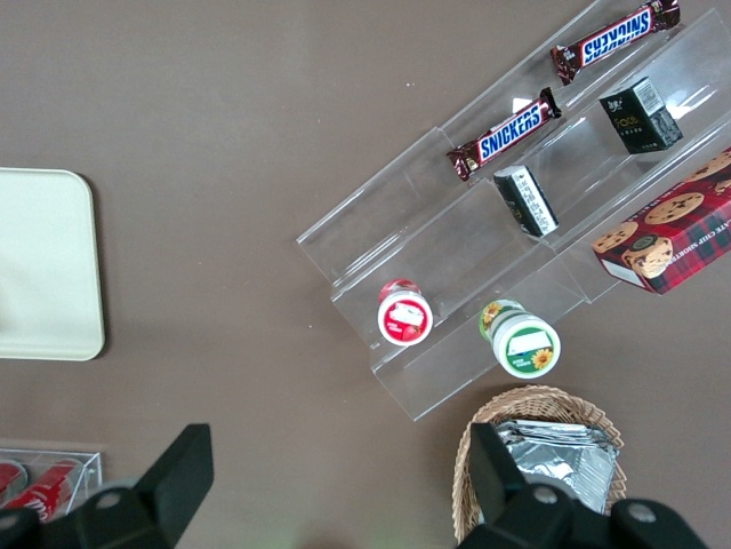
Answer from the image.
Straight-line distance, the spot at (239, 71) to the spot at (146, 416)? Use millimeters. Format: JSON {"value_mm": 489}
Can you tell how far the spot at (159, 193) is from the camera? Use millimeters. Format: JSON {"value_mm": 587}
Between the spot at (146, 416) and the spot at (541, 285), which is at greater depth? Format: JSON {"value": "spot at (146, 416)"}
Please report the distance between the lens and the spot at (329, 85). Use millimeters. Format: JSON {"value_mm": 560}
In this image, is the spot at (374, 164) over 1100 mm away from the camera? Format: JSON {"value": false}
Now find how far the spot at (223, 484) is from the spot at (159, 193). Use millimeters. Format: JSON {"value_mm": 423}
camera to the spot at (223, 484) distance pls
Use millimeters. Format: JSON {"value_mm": 666}
